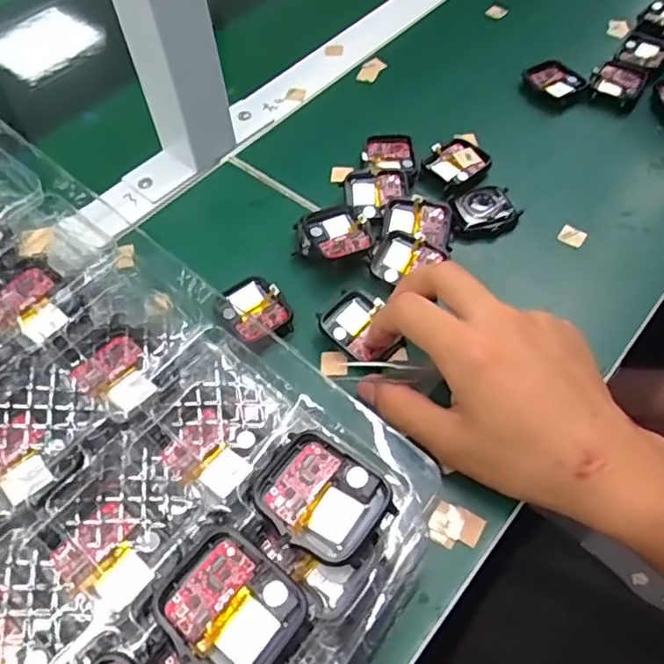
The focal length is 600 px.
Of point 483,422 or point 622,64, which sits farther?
point 622,64

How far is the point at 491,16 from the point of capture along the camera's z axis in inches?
20.96

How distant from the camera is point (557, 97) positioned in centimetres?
45.6

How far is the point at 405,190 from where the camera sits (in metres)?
0.40

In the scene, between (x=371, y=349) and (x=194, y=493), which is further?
(x=371, y=349)

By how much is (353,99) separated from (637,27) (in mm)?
253

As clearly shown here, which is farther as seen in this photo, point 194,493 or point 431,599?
point 431,599

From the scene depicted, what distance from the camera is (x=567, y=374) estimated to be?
27.8 cm

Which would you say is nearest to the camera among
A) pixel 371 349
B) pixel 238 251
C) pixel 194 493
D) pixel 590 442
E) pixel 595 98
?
pixel 194 493

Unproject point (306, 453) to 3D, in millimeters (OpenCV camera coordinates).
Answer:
(-9, 45, 223)

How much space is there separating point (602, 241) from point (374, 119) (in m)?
0.20

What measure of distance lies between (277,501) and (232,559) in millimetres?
24

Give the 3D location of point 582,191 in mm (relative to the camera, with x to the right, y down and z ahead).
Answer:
(176, -98, 418)

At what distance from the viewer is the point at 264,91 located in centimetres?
48.1

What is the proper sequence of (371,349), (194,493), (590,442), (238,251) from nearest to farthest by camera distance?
1. (194,493)
2. (590,442)
3. (371,349)
4. (238,251)

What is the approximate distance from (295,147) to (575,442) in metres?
0.30

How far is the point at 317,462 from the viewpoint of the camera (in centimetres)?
22.1

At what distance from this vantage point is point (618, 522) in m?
0.27

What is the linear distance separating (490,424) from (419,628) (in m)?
0.10

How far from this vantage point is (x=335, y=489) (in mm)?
218

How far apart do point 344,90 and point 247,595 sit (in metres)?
0.41

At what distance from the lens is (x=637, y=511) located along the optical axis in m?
0.26

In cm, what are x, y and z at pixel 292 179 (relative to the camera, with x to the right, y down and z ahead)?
(-2.9, -11.1, 43.2)
